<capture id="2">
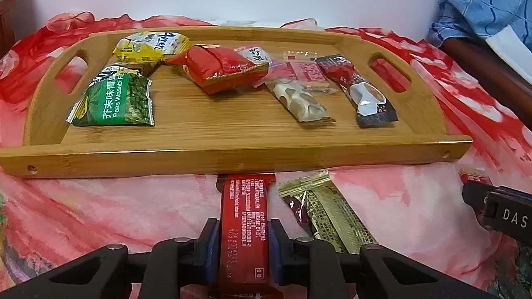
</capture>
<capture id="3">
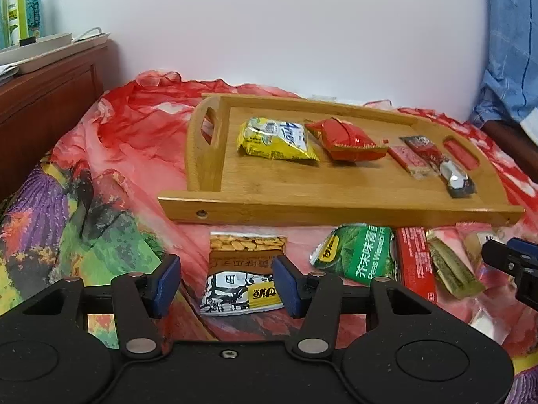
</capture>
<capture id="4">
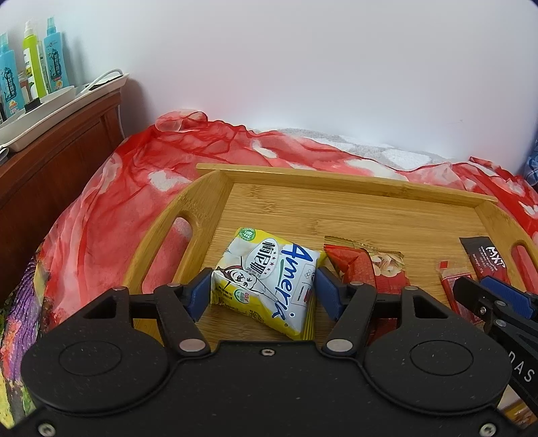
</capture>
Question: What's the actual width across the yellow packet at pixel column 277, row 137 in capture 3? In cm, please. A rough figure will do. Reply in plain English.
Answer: 7 cm

